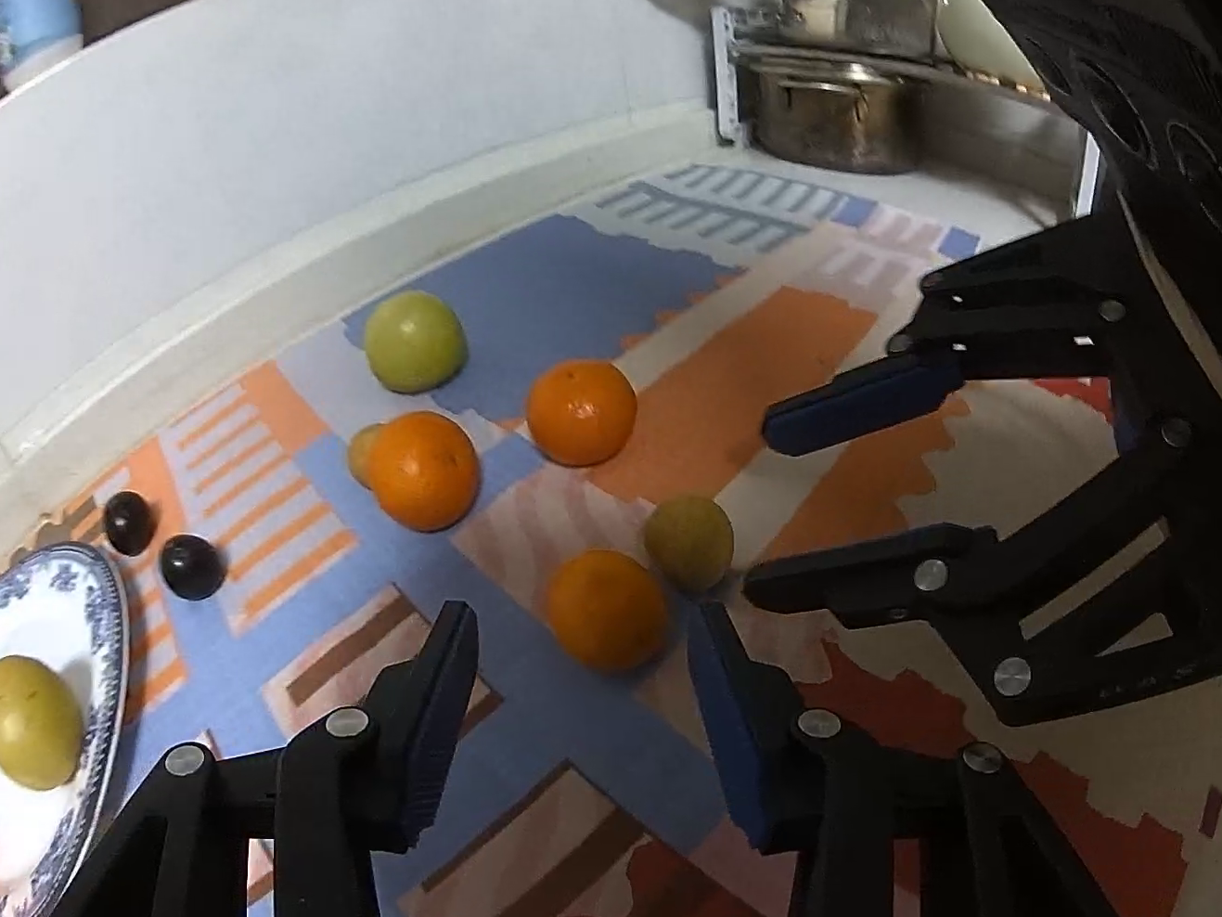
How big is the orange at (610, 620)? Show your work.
Real size ~ 3.3 cm
Edge pixels: (578, 555), (633, 665)
Size in pixels = sqrt((633 - 578)**2 + (665 - 555)**2) = 123 px
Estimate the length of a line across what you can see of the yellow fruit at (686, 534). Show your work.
Real size ~ 2.7 cm
Edge pixels: (661, 505), (723, 576)
Size in pixels = sqrt((723 - 661)**2 + (576 - 505)**2) = 94 px
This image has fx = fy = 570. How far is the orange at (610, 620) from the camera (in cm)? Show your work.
Depth = focal length * real size / size in pixels = 570 * 3.3 / 123 = 15.3 cm
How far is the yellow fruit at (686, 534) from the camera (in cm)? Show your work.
Depth = focal length * real size / size in pixels = 570 * 2.7 / 94 = 16.4 cm
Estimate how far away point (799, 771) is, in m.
0.070
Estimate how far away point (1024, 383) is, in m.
0.216
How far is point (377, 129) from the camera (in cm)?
32.5
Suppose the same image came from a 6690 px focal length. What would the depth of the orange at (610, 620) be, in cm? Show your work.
Depth = focal length * real size / size in pixels = 6690 * 3.3 / 123 = 179.5 cm
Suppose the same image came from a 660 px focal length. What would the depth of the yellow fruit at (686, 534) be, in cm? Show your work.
Depth = focal length * real size / size in pixels = 660 * 2.7 / 94 = 19.0 cm
